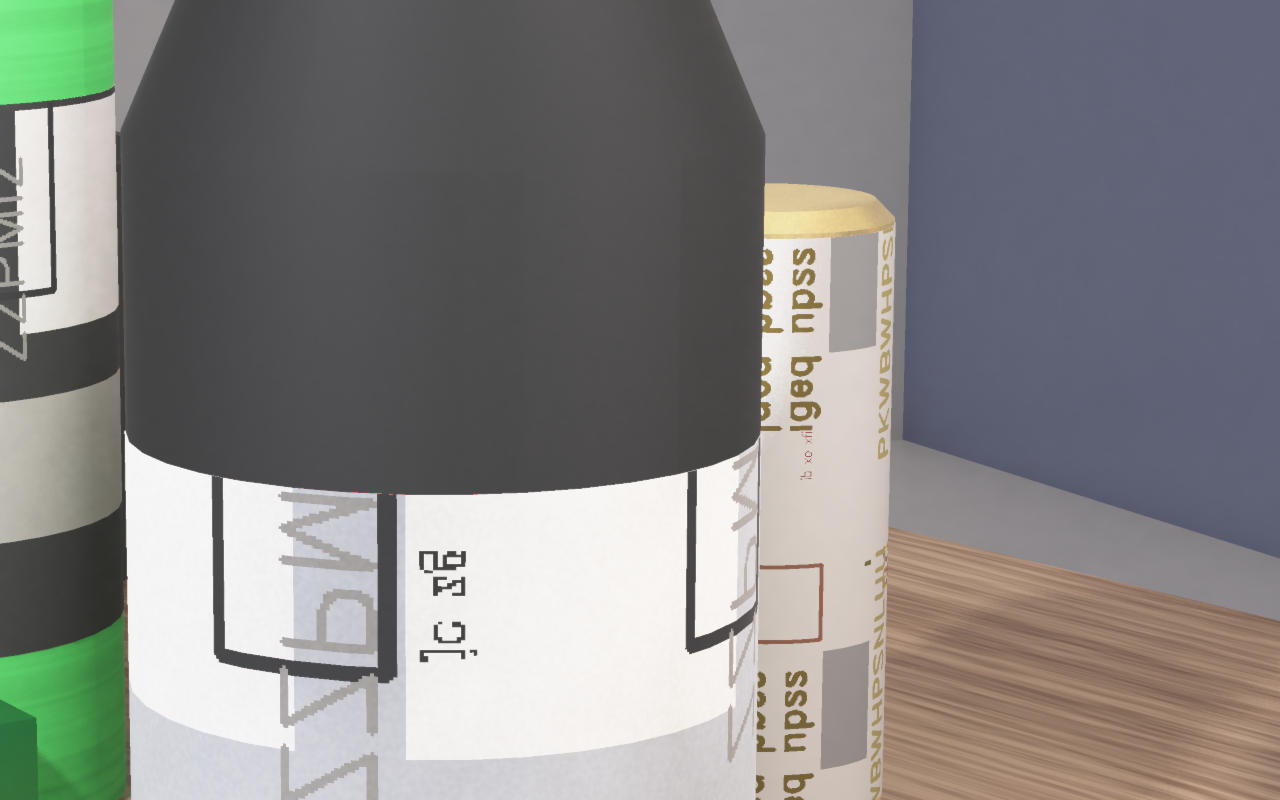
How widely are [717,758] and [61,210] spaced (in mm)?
356

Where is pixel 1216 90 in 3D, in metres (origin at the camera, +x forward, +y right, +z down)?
(4.327, 0.692, -0.372)

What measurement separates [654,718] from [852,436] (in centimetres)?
34.2

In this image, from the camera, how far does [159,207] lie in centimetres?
40.6

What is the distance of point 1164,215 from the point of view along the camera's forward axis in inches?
174.59

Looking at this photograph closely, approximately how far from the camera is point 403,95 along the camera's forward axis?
0.391m

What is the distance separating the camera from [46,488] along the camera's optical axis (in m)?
0.750

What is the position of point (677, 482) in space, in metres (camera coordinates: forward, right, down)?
(0.408, 0.004, 0.009)

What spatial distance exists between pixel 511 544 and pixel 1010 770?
0.433 metres

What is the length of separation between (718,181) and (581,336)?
0.084 feet

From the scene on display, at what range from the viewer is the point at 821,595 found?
0.751 meters

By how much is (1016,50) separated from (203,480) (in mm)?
4323

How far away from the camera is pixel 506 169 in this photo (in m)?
0.390

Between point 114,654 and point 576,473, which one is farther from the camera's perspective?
point 114,654

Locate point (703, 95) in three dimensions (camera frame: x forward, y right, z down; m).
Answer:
(0.408, 0.007, -0.034)

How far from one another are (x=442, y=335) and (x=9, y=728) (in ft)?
1.124

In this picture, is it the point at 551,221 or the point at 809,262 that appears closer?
the point at 551,221

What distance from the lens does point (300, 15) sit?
1.301ft

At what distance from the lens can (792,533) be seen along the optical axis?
74.7 cm

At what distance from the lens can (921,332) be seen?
4916mm
